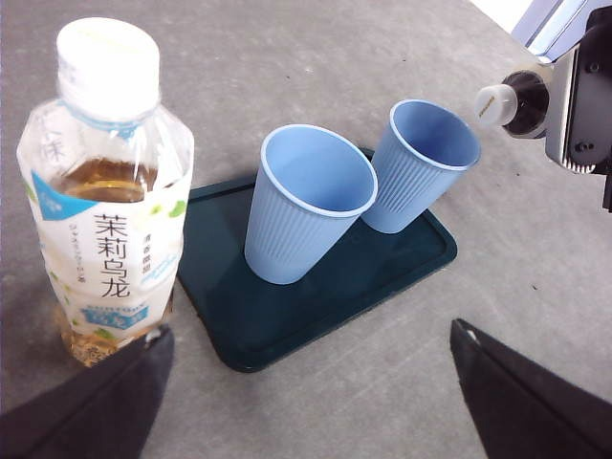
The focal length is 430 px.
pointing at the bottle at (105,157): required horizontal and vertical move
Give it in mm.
Left: 73 mm and up: 42 mm.
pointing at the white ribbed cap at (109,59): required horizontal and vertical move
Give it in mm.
Left: 64 mm and up: 73 mm.
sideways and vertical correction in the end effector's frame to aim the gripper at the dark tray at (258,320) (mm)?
Left: 42 mm and down: 108 mm.
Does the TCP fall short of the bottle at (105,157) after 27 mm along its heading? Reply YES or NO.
YES.
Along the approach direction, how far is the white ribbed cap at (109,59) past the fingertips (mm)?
39 mm.
